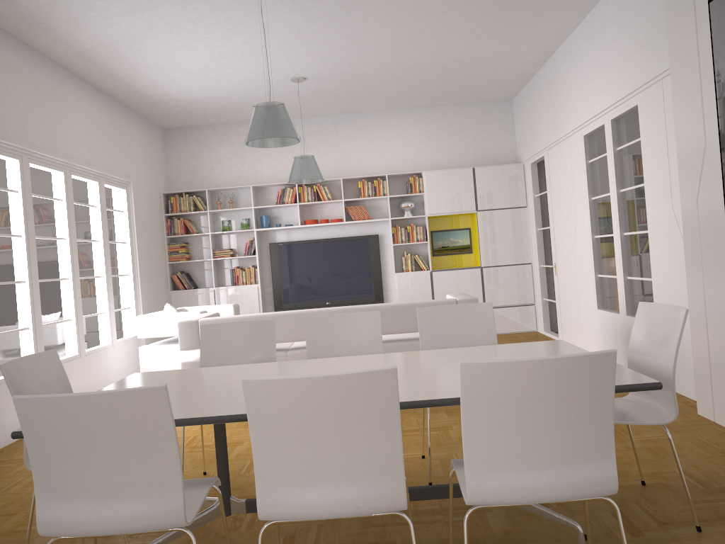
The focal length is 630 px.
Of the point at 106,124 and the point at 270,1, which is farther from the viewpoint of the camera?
the point at 106,124

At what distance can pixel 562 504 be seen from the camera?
3027 mm

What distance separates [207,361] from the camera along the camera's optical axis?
3.88 m

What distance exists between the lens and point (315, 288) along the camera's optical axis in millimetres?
9463

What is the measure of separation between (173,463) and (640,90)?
15.6 ft

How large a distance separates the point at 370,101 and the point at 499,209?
2.44 m

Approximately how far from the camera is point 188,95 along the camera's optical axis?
7.96 m

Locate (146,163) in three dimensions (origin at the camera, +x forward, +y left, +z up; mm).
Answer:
(8744, 3013, 1331)

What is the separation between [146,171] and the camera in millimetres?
8715

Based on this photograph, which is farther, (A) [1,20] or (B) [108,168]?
(B) [108,168]

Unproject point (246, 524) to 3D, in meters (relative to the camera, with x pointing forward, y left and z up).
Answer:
(3.09, 0.57, -1.31)

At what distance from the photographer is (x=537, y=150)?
331 inches

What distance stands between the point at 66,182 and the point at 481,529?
17.7 feet

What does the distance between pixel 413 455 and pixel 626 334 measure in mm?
2959

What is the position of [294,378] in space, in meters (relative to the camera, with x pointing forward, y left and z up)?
(1.86, 0.20, -0.35)

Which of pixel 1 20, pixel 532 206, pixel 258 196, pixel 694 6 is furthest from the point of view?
pixel 258 196

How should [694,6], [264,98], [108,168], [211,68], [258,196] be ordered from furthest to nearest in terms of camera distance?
[258,196] > [264,98] > [108,168] > [211,68] > [694,6]

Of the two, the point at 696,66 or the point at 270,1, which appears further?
the point at 270,1

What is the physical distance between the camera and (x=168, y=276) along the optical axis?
9298 mm

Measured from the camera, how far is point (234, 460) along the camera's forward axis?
4.16 metres

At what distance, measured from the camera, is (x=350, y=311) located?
5.43 metres

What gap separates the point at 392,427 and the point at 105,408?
0.87 metres

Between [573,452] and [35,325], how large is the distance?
510 cm
